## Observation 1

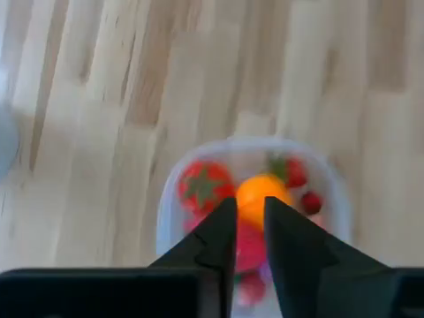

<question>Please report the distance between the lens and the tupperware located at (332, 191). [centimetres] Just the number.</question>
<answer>29.1</answer>
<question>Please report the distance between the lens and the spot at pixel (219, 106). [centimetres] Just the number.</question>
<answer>31.7</answer>
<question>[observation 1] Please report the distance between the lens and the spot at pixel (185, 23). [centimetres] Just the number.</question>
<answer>33.2</answer>
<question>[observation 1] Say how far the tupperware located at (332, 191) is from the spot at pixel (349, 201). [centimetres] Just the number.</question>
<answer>2.1</answer>
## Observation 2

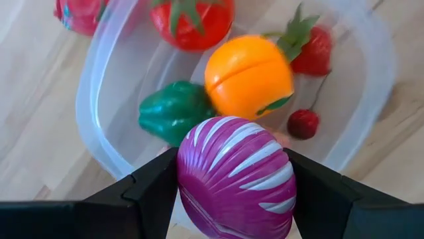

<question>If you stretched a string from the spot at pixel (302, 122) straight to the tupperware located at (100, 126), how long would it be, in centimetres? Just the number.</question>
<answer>17.9</answer>
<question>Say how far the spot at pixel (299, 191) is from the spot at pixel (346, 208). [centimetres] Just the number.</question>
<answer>2.5</answer>
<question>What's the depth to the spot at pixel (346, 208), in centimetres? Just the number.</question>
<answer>6.1</answer>
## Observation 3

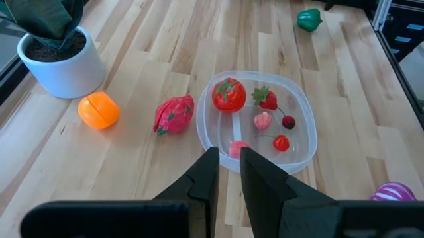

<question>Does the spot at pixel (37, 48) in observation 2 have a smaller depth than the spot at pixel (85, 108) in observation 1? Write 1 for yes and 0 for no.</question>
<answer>1</answer>
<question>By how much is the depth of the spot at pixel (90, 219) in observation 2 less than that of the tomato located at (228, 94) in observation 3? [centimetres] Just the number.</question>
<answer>29.1</answer>
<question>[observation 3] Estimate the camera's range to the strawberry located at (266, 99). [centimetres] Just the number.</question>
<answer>36.4</answer>
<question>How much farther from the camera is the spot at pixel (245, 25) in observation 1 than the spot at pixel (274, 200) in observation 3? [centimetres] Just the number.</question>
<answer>25.9</answer>
